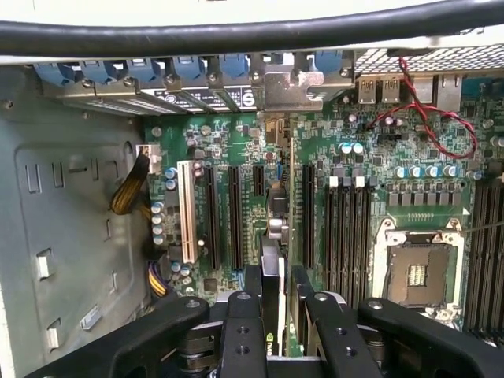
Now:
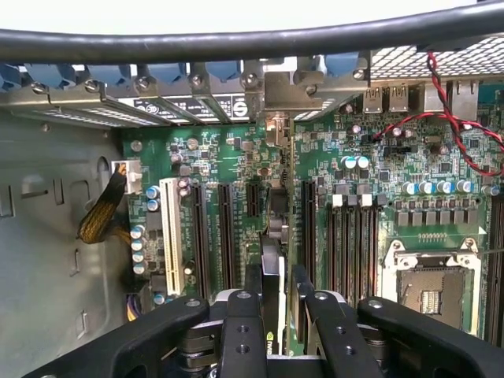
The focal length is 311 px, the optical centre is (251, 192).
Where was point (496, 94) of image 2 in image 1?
[481, 86]
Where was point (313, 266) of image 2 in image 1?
[311, 241]
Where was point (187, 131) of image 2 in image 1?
[201, 118]
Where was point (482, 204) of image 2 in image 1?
[466, 187]
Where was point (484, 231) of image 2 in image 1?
[468, 212]
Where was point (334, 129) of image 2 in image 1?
[332, 118]
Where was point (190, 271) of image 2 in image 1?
[203, 243]
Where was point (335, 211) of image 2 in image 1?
[331, 191]
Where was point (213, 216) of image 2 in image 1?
[224, 195]
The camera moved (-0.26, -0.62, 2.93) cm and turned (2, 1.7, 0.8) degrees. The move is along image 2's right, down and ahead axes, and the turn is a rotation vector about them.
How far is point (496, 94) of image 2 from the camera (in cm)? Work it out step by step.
Same point in image 1: (481, 86)
Lens distortion: small
Corrected for the turn = (481, 86) rotated by (-2, -1.7, -0.8) degrees = (463, 97)
Parallax in x = 463 - 496 = -33 px
Pixels from centre = 463 - 251 = 212 px
Depth = (focal length · move right - pixels from centre · move ahead) / parallax = (311 · (-0.26) - 212 · 2.93) / (-33) = (-80.86 - 621.16) / (-33) = -702.02 / (-33) = 21.3 cm
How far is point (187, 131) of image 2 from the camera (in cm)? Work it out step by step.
Same point in image 1: (201, 118)
Lens distortion: small
Corrected for the turn = (201, 118) rotated by (-2, -1.7, -0.8) degrees = (191, 130)
Parallax in x = 191 - 187 = 4 px, too small to triangulate
Estimated depth ≈ 22.8 cm
